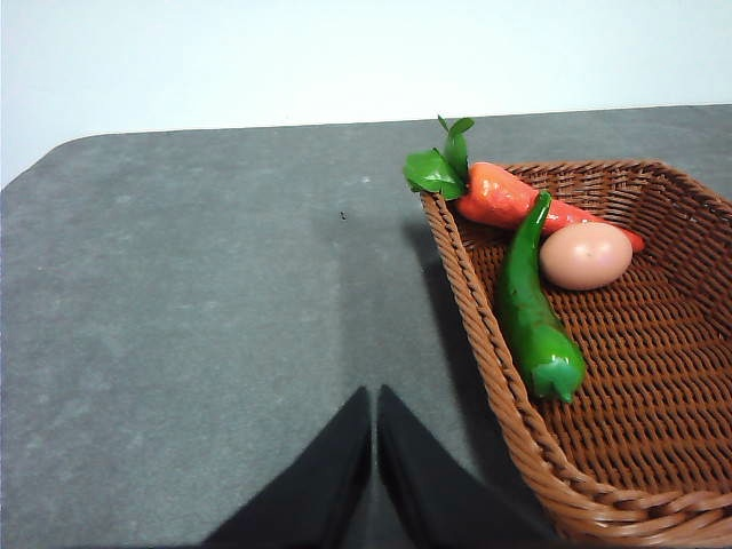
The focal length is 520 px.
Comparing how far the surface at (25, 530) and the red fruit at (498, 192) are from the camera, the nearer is the surface at (25, 530).
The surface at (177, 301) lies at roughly fifteen inches from the camera.
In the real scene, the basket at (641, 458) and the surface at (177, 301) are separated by twelve inches, point to point.
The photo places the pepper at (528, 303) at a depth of eleven inches.
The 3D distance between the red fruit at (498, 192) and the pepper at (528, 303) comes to four inches.
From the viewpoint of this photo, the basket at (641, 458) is ten inches away.
